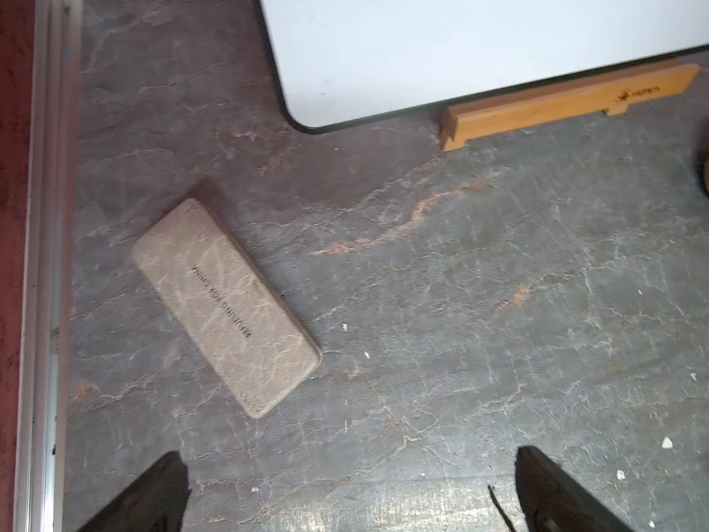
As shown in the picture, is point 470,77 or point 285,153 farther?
point 285,153

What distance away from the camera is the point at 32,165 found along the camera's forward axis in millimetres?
351

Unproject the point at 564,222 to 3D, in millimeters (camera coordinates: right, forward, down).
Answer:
(192, 309, -37)

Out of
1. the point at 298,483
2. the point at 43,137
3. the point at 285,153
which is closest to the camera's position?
the point at 298,483

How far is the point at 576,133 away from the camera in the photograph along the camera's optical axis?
0.320 meters

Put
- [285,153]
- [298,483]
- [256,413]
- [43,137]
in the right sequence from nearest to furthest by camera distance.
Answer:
[256,413]
[298,483]
[285,153]
[43,137]

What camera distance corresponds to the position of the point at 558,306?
300 mm

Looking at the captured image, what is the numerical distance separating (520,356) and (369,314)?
0.136 m

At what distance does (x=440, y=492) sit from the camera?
27.6cm

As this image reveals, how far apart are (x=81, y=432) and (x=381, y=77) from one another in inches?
13.97

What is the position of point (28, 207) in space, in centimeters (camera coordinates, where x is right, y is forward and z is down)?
(-33.9, 34.5, -5.7)

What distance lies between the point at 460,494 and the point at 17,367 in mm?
434

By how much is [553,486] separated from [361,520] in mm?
249

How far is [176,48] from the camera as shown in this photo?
0.318 meters

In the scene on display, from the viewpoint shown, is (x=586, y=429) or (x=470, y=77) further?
(x=586, y=429)

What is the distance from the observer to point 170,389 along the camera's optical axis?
0.280 metres

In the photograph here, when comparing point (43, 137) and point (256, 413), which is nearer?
point (256, 413)

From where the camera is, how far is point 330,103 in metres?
0.242

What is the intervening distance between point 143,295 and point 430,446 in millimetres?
276

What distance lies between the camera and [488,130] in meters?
0.266

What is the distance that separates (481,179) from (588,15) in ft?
0.405

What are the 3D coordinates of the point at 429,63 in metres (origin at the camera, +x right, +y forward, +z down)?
(0.051, 0.236, -0.130)

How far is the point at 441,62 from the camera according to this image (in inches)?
9.33
